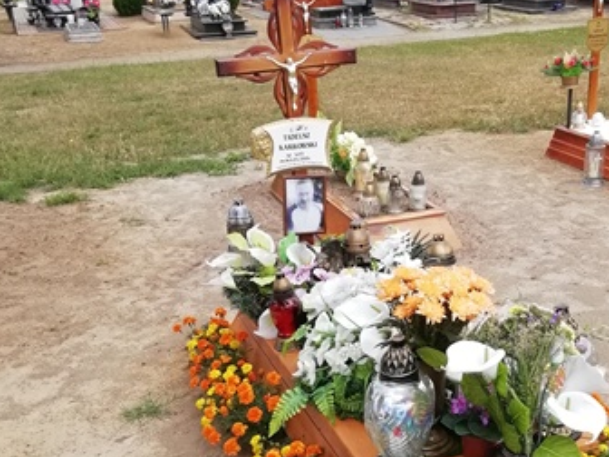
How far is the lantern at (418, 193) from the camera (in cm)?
444.4
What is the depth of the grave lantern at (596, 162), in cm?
542.3
